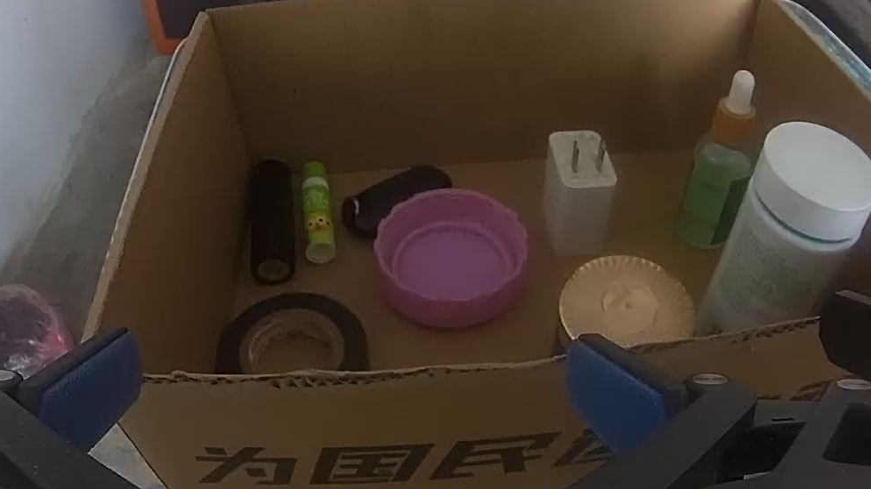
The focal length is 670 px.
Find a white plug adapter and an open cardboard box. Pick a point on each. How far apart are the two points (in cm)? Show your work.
White plug adapter: pixel (579, 191), depth ~ 28.6 cm
Open cardboard box: pixel (352, 458), depth ~ 18.6 cm
Offset in the image plane ~ 12.6 cm
Depth offset = 28.6 - 18.6 = 10.0 cm
Straight-line distance = sqrt(offset in the image plane**2 + depth offset**2) = sqrt(12.6**2 + 10.0**2) = 16.1 cm
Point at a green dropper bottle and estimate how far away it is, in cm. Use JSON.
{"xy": [721, 178], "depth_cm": 27.7}
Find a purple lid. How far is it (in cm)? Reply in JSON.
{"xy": [452, 258], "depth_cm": 30.9}
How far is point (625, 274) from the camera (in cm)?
24.7
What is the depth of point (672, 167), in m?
0.356
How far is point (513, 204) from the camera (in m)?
0.343
